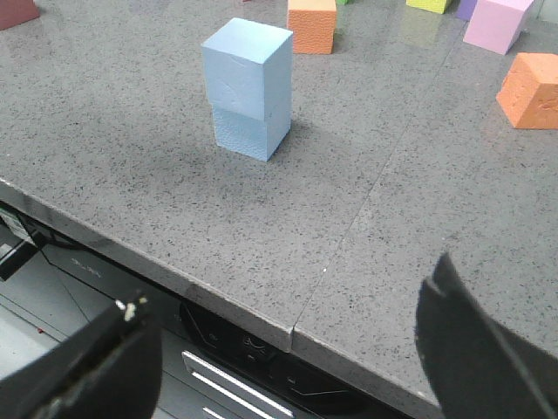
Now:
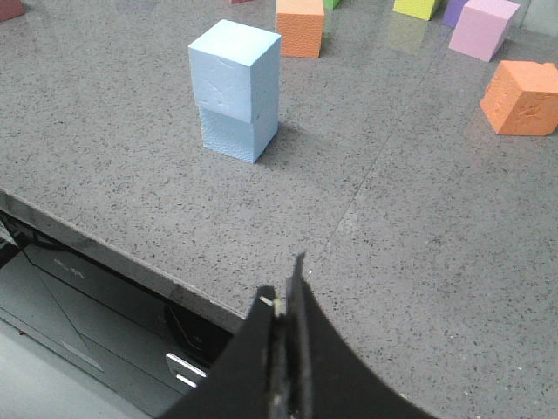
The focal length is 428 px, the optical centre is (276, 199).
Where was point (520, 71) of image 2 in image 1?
[537, 63]
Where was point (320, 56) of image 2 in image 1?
[332, 52]
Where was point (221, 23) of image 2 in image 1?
[232, 21]
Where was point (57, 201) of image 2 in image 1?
[74, 201]
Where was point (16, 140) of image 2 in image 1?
[33, 142]
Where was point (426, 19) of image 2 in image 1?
[440, 13]
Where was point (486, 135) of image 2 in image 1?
[504, 129]
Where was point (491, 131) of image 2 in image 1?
[508, 125]
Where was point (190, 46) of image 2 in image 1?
[203, 45]
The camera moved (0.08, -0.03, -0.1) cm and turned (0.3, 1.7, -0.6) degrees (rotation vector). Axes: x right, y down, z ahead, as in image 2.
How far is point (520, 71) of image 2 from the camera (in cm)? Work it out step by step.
Match in image 1: (537, 63)
Lens distortion: small
With the camera's turn undone = (537, 63) rotated by (-0.3, -1.7, 0.6) degrees = (521, 70)
Shift in x = 521 − 520 = 1 px, too small to triangulate
Depth by eye ≈ 47.1 cm
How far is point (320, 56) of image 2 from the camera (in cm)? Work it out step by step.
Match in image 1: (332, 52)
Lens distortion: small
With the camera's turn undone = (332, 52) rotated by (-0.3, -1.7, 0.6) degrees = (321, 56)
Shift in x = 321 − 320 = 1 px, too small to triangulate
Depth by eye ≈ 58.8 cm
